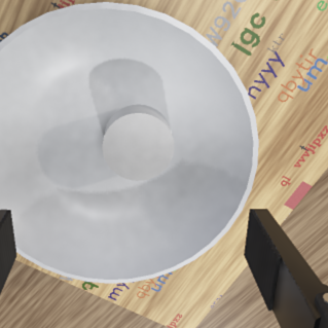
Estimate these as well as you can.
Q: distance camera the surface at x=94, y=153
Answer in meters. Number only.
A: 0.275
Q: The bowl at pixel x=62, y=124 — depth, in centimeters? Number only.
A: 26.5
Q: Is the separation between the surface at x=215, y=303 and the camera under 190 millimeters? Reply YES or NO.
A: NO
